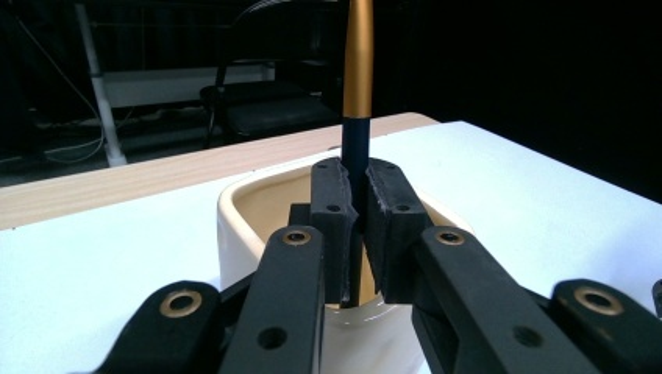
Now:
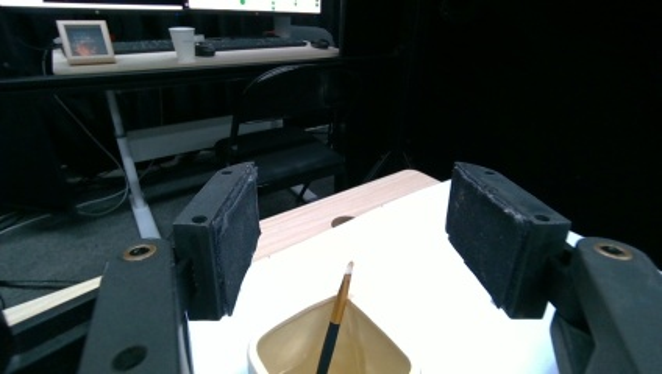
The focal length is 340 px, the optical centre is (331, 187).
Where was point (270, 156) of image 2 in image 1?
[259, 106]
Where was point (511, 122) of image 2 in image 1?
[516, 84]
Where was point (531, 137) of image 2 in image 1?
[536, 101]
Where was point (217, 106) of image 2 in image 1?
[205, 58]
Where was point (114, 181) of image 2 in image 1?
[89, 130]
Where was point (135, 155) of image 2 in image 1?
[111, 99]
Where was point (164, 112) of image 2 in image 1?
[146, 59]
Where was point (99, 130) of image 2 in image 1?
[73, 71]
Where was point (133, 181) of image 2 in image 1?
[109, 128]
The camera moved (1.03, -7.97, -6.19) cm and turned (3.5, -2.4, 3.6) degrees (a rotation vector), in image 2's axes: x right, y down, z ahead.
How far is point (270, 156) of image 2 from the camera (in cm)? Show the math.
Match in image 1: (259, 106)
Lens distortion: small
Without the rotation = (259, 106) rotated by (-3.5, 2.4, -3.6) degrees = (270, 132)
Disparity in y = 132 - 156 = -24 px
Pixels from centre = 132 - 187 = -55 px
Depth = (focal length * move down - pixels from centre * move ahead) / disparity = (340 * (-7.97) - (-55) * (-6.19)) / (-24) = (-2709.8 - 340.45) / (-24) = -3050.25 / (-24) = 127.1 cm
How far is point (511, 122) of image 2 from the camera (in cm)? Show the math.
Match in image 1: (516, 84)
Lens distortion: small
Without the rotation = (516, 84) rotated by (-3.5, 2.4, -3.6) degrees = (525, 92)
Disparity in y = 92 - 122 = -30 px
Pixels from centre = 92 - 187 = -95 px
Depth = (focal length * move down - pixels from centre * move ahead) / disparity = (340 * (-7.97) - (-95) * (-6.19)) / (-30) = (-2709.8 - 588.05) / (-30) = -3297.85 / (-30) = 109.9 cm
